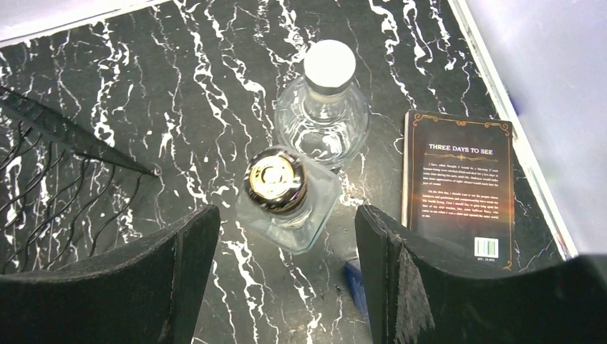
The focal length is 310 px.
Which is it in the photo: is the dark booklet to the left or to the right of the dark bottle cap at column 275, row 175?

right

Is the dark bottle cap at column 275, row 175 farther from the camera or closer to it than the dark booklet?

closer

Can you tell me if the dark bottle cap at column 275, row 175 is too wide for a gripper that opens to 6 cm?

no

